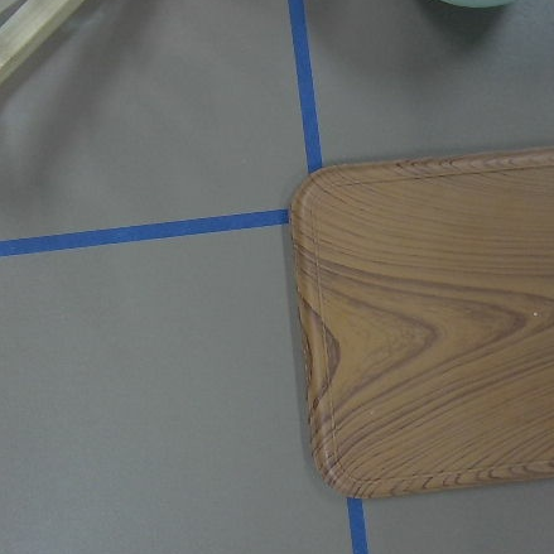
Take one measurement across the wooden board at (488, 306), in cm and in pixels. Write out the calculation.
Actual size ≈ 21.3 cm
Edges: (475, 155), (504, 481)
Size in the image = √((504 − 475)² + (481 − 155)²) = 327 px
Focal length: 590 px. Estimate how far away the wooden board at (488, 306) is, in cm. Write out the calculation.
Depth = focal length × actual size / size in the image = 590 × 21.3 / 327 = 38.4 cm
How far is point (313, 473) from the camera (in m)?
0.388
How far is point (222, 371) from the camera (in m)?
0.389
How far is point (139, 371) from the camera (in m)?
0.388
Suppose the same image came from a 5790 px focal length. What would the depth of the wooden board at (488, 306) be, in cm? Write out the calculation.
Depth = focal length × actual size / size in the image = 5790 × 21.3 / 327 = 377.1 cm
